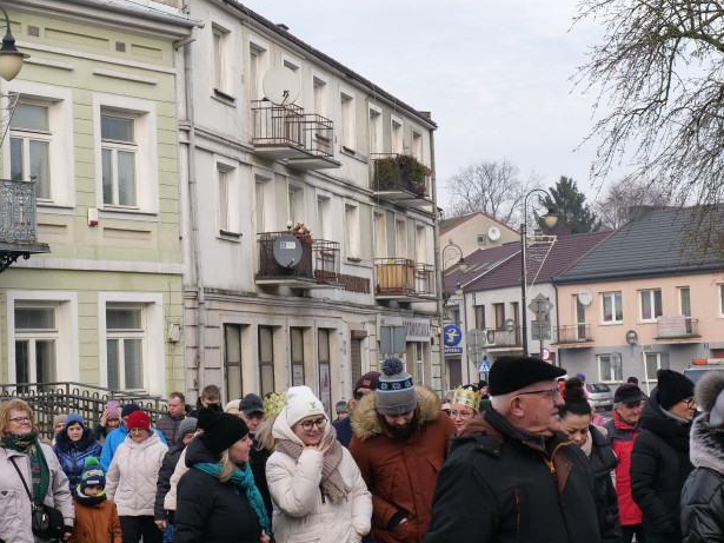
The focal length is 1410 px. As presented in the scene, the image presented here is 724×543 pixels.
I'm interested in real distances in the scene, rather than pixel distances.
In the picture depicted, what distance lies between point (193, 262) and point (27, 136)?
15.7 feet

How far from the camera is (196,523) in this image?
298 inches

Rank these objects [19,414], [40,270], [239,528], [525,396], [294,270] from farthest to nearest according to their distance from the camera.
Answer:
[294,270], [40,270], [19,414], [239,528], [525,396]

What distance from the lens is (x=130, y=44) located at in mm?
28015

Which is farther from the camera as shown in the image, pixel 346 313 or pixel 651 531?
pixel 346 313

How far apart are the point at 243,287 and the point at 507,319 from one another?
47511 mm

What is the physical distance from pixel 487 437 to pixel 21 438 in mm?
6183

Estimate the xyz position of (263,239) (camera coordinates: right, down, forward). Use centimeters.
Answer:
(-231, -75, 3334)

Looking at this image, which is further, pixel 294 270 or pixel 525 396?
pixel 294 270

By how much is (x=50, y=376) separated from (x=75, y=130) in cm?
462

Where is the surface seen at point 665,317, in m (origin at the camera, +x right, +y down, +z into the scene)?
(14.81, 2.25, 68.35)

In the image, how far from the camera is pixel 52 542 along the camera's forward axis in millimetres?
10868

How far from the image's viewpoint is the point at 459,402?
11647mm

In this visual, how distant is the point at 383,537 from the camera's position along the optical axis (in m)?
8.80

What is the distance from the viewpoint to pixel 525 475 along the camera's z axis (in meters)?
5.25

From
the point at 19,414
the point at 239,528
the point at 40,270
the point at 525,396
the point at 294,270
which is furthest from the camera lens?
the point at 294,270

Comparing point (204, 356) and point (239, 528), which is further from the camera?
point (204, 356)

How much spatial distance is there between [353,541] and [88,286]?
772 inches

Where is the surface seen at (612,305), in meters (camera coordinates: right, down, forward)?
(12.83, 1.75, 71.84)

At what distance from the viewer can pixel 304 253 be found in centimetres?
3445

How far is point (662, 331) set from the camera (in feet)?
224

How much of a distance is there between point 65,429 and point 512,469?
9.27 metres

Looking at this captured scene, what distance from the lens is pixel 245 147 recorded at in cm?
3280
